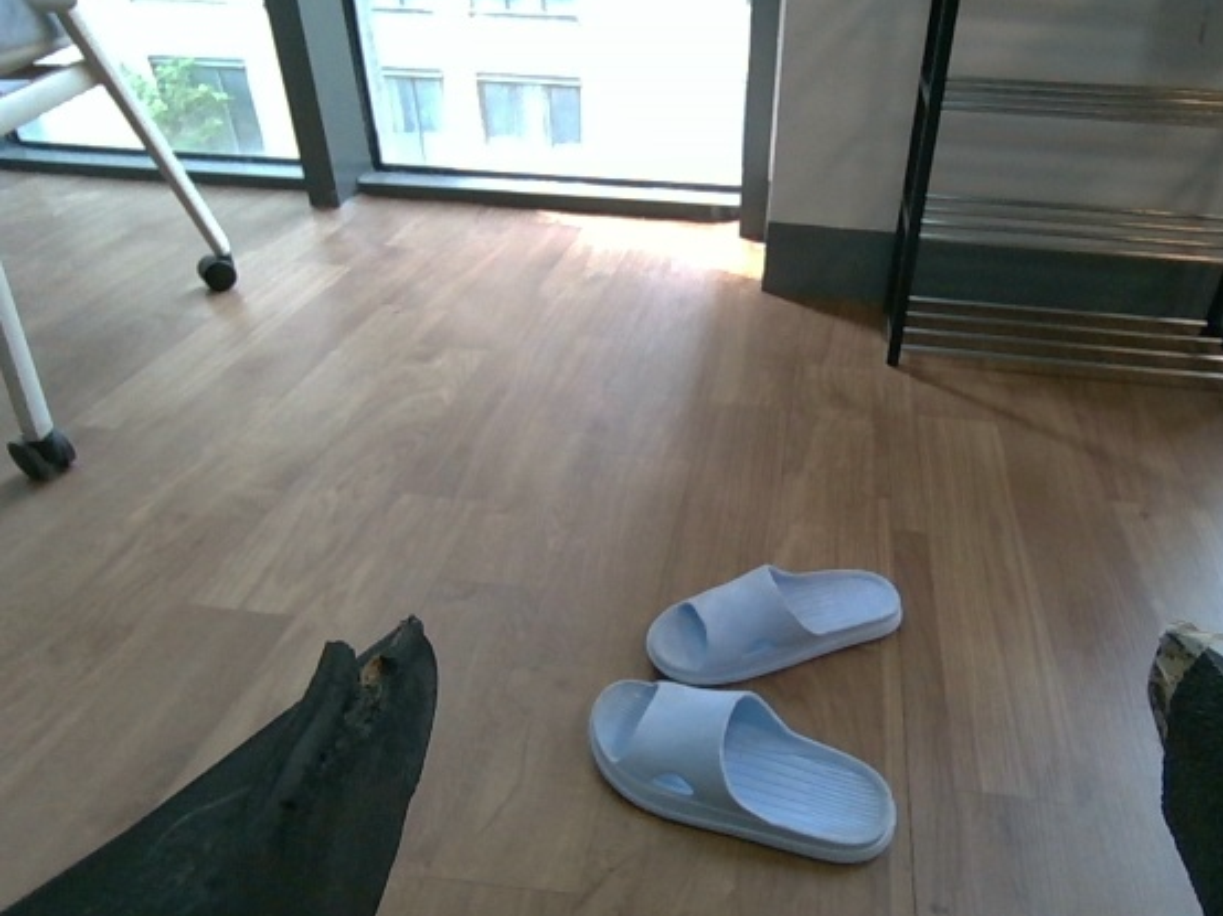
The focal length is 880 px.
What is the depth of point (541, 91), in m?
1.80
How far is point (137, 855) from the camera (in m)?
0.07
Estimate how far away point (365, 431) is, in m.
1.09
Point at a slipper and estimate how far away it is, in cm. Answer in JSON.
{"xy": [703, 758], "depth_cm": 63.8}
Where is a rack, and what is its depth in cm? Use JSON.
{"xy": [1140, 345], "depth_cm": 129.0}
